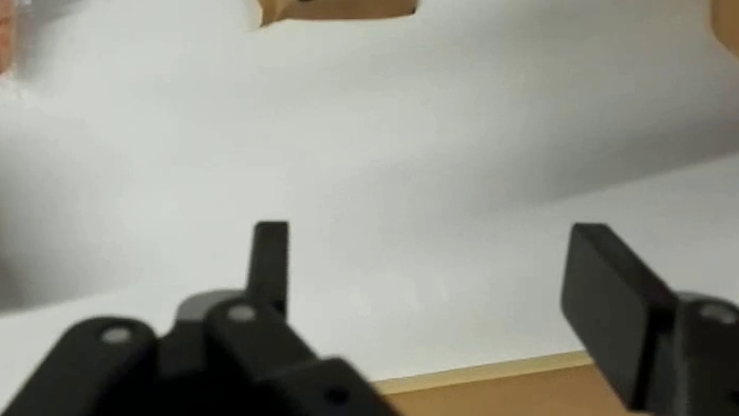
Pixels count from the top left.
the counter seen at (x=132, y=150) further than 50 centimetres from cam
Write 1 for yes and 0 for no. 0
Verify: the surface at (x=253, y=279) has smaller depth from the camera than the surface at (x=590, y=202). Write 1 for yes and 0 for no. 1
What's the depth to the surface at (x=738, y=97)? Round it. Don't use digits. Thirty-five centimetres
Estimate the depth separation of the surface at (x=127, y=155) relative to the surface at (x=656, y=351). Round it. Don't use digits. Twenty centimetres
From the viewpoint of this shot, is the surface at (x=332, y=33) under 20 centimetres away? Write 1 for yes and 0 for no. 0
